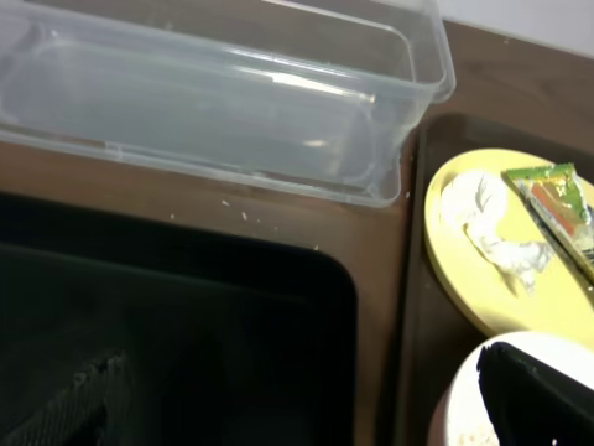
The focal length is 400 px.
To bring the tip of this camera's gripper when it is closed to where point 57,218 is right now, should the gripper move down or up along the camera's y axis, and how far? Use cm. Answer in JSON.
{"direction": "up", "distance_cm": 3.6}

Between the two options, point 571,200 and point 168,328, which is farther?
point 571,200

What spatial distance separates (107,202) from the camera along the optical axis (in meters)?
0.26

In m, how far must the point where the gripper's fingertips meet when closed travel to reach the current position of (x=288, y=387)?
0.13

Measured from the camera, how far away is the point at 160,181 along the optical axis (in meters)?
0.28

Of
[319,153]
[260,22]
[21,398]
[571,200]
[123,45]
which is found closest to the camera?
[21,398]

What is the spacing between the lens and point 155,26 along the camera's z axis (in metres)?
0.38

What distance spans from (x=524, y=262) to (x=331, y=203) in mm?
134

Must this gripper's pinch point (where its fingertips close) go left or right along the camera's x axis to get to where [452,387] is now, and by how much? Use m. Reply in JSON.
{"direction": "right", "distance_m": 0.074}

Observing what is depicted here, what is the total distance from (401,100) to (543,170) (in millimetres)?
176

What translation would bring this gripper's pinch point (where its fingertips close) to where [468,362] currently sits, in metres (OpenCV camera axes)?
(0.083, 0.034, 0.098)

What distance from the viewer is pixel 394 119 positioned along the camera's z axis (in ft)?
0.79

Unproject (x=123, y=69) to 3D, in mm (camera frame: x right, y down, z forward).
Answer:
(-102, -90, 236)

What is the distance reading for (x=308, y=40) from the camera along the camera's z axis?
34.1cm

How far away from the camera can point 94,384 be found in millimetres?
83

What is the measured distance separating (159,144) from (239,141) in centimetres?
6.0

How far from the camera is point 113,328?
0.21 metres

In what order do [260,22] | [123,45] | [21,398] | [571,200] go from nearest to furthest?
[21,398]
[123,45]
[571,200]
[260,22]

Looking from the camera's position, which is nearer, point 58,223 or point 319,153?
point 58,223

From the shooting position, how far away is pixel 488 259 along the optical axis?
278 millimetres

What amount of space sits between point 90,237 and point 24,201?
37mm

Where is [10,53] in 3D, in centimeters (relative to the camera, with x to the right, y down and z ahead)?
(-16.8, -9.9, 23.6)

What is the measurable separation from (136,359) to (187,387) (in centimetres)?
3.0

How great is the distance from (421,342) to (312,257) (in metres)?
0.09

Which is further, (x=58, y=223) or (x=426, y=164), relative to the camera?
(x=426, y=164)

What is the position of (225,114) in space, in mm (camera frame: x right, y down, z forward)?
(-45, -69, 257)

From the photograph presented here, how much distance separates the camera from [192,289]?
0.772 feet
